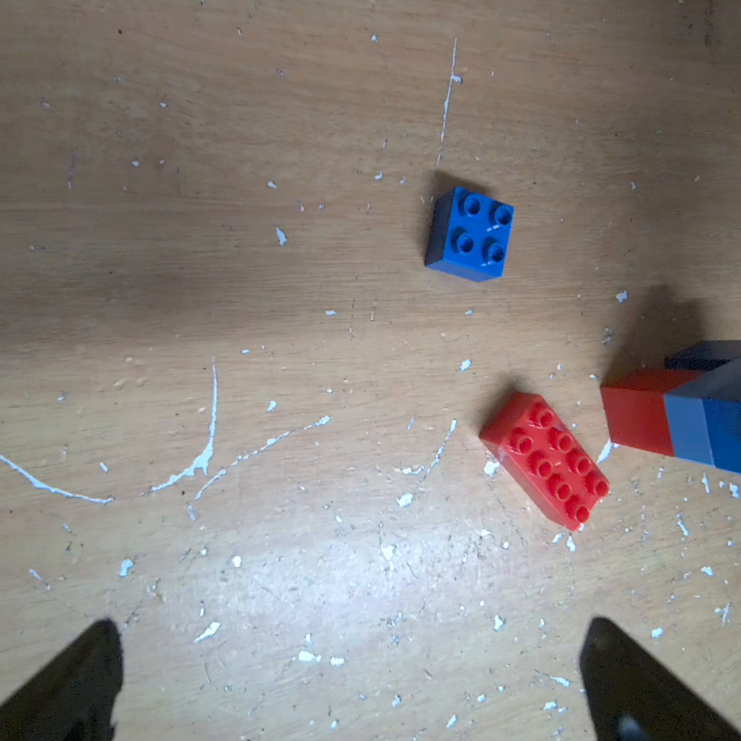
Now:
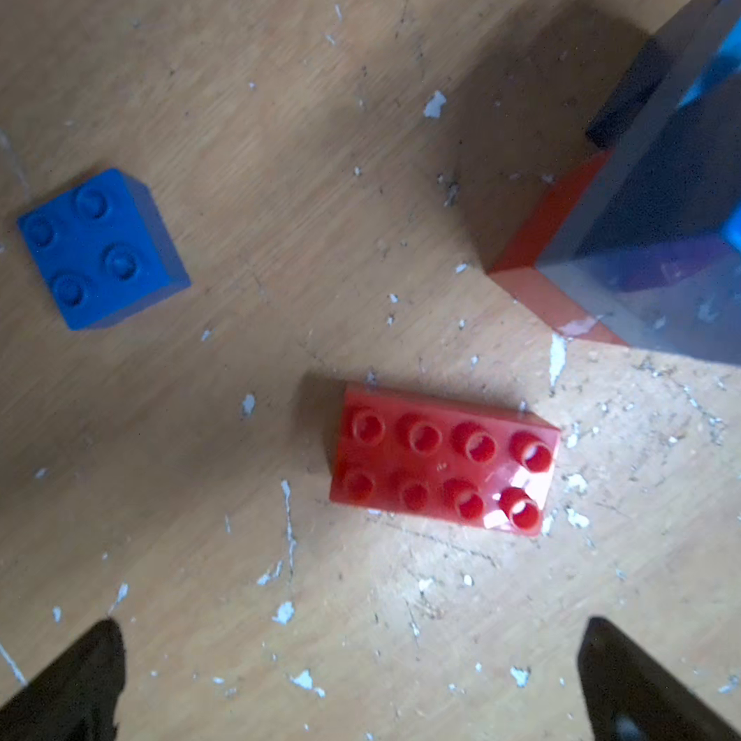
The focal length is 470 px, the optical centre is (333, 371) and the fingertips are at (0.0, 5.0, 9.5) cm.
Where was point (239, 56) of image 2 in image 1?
[564, 203]
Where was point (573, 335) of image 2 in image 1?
[625, 443]
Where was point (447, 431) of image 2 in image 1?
[571, 447]
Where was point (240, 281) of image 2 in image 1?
[501, 300]
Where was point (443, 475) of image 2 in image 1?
[555, 468]
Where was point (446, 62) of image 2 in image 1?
[635, 283]
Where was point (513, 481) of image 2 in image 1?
[581, 494]
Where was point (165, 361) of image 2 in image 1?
[441, 308]
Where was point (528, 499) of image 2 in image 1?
[582, 507]
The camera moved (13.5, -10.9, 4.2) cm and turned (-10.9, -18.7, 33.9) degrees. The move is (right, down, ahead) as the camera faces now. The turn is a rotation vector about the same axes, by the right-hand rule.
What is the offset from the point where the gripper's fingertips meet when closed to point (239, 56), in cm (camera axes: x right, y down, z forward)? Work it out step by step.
Same point in image 1: (564, 203)
Lens distortion: small
Without the rotation = (564, 203) rotated by (10.9, 18.7, -33.9) degrees = (607, -153)
Parallax in x = 607 - 239 = 368 px
Pixels from centre = 607 - 333 = 274 px
Depth = (focal length * move right - pixels from centre * move ahead) / parallax = (470 * 13.5 - 274 * 4.2) / 368 = (6345 - 1150.8) / 368 = 5194.2 / 368 = 14.1 cm
Right of the camera ≈ -2.9 cm
Down from the camera ≈ -8.9 cm
Offset = (right, down, depth) - fingertips = (-2.9, -8.9, 14.1) - (0.0, 5.0, 9.5) = (-2.9, -13.9, 4.6) cm
Between the fingers? no
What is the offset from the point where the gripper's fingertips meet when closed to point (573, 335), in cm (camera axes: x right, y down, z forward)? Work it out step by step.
Same point in image 1: (625, 443)
Lens distortion: small
Without the rotation = (625, 443) rotated by (10.9, 18.7, -33.9) degrees = (865, 71)
Parallax in x = 865 - 573 = 292 px
Pixels from centre = 865 - 333 = 532 px
Depth = (focal length * move right - pixels from centre * move ahead) / parallax = (470 * 13.5 - 532 * 4.2) / 292 = (6345 - 2234.4) / 292 = 4110.6 / 292 = 14.1 cm
Right of the camera = (x - centre x) * depth / focal length = (573 - 333) * 14.1 / 470 = 7.2 cm
Down from the camera = (y - centre y) * depth / focal length = (335 - 371) * 14.1 / 470 = -1.1 cm
Offset = (right, down, depth) - fingertips = (7.2, -1.1, 14.1) - (0.0, 5.0, 9.5) = (7.2, -6.1, 4.6) cm
Between the fingers? no
